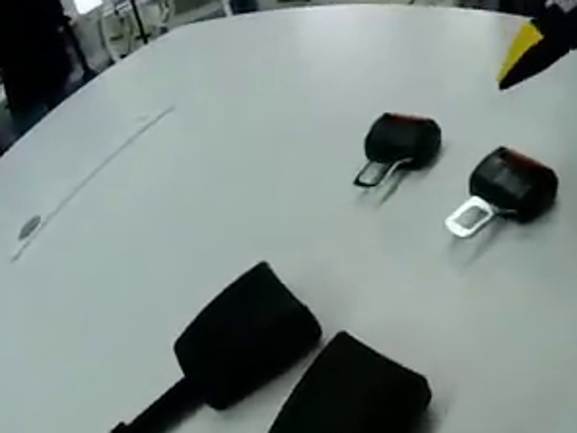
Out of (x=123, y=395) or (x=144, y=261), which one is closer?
(x=123, y=395)

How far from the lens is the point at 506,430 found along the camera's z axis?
0.510ft

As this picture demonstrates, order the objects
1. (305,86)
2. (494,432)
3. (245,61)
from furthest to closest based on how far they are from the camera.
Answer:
(245,61)
(305,86)
(494,432)

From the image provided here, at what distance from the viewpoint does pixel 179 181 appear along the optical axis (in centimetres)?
38.9

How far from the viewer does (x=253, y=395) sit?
21.1cm

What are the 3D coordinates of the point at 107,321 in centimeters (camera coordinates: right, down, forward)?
(-14.1, 7.2, 28.6)

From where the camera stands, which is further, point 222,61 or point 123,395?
point 222,61

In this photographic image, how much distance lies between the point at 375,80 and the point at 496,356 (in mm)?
344

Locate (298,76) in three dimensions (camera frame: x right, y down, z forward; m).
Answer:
(0.005, -0.175, 0.499)

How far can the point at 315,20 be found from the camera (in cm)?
69.7

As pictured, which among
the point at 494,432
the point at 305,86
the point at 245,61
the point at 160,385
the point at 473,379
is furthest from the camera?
the point at 245,61

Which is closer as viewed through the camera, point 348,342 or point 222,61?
point 348,342

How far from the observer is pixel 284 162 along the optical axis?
36.2 centimetres

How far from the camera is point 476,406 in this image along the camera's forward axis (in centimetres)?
16.9

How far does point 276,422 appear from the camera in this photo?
0.169 meters

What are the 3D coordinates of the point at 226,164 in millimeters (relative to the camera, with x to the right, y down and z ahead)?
(-60, -50, 385)

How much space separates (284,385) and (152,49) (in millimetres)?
887

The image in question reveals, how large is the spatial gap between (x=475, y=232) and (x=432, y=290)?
5.3cm

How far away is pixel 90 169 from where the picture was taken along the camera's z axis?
0.484m

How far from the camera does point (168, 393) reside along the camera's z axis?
0.713ft

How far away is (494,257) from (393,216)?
7.6 centimetres

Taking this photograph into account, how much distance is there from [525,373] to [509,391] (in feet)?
0.044

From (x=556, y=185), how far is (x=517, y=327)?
0.117 metres
